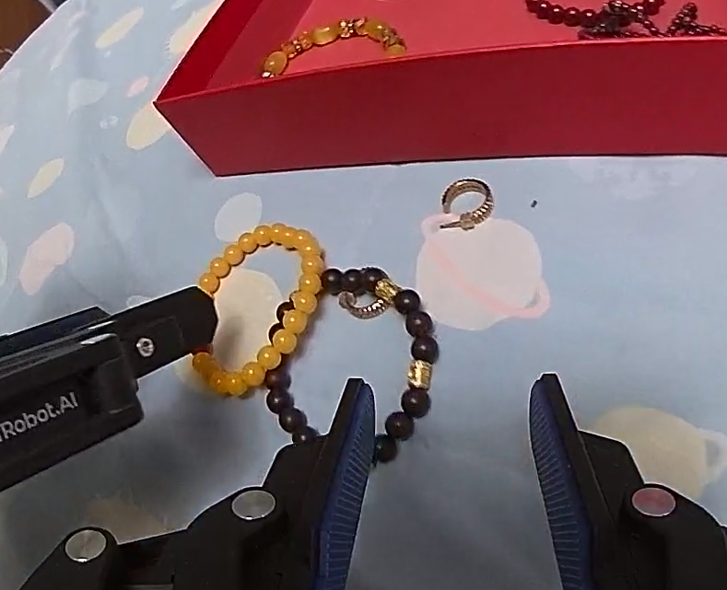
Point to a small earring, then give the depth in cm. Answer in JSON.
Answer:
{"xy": [469, 201], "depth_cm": 19.2}

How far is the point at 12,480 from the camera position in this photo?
9.2 centimetres

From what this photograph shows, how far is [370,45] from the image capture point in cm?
26.0

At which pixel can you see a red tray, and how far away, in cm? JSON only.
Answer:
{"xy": [497, 116], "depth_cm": 17.5}

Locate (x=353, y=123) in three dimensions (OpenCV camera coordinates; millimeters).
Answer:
(-5, -60, 197)

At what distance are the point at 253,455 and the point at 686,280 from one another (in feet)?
0.466

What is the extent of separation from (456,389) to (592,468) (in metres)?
0.075

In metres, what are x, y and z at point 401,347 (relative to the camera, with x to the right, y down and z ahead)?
(0.011, 0.016, 0.174)

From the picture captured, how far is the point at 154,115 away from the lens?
31.0 cm

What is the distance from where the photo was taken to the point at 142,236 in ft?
0.836

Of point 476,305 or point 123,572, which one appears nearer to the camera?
point 123,572

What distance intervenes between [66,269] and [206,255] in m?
0.099

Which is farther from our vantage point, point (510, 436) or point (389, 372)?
point (389, 372)

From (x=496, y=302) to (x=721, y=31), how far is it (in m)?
0.140

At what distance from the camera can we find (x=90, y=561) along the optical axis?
0.070 m

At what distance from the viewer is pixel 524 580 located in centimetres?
12.7

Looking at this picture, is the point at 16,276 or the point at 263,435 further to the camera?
the point at 16,276

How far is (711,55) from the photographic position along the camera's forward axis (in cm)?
12.6

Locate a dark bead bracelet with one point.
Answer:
(418, 346)

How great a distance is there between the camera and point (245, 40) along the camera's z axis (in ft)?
0.846
